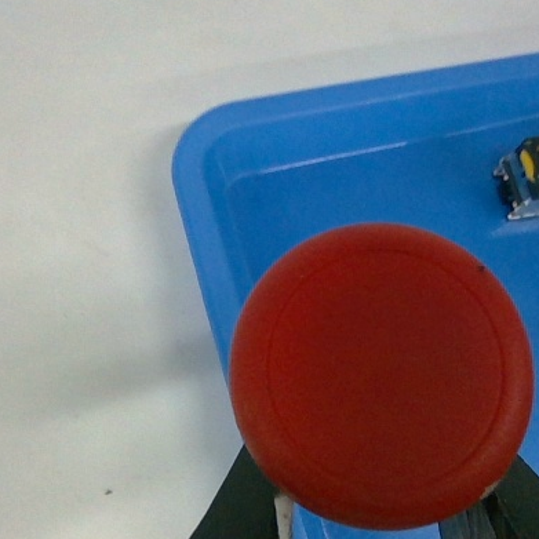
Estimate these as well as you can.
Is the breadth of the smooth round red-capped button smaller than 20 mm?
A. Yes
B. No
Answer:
B
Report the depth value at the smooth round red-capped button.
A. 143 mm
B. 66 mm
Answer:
B
